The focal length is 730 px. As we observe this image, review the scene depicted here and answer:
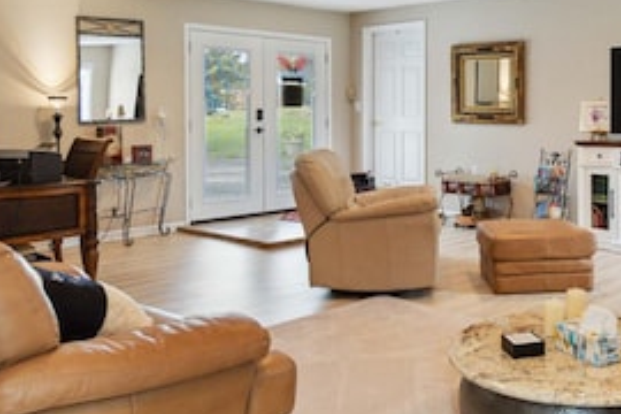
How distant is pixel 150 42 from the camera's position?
7.37 meters

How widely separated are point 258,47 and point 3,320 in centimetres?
671

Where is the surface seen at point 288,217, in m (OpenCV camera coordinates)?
(-0.18, 0.09, 8.07)

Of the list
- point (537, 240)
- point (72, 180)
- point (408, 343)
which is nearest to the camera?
point (408, 343)

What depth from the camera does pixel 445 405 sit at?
291 cm

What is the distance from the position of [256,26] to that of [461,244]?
3.40 meters

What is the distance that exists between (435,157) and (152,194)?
9.56ft

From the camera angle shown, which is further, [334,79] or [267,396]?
[334,79]

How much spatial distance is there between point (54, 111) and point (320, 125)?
2.89 m

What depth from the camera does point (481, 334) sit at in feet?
8.93

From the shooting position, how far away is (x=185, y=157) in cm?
770

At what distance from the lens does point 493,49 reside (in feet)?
23.3

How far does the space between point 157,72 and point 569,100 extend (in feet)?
13.1

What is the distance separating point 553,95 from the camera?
264 inches

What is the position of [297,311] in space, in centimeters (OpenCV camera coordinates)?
(-4, 60, 445)

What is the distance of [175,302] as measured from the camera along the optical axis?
4816 mm

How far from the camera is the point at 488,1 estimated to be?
7.16 metres

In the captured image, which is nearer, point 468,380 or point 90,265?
point 468,380

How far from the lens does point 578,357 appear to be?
2.39 m

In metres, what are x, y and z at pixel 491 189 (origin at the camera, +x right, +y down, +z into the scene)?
(1.81, -0.17, 7.10)

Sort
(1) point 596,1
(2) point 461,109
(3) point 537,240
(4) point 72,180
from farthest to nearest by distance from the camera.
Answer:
(2) point 461,109
(1) point 596,1
(4) point 72,180
(3) point 537,240

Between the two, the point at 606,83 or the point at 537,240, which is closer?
the point at 537,240

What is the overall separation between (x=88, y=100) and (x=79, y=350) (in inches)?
223
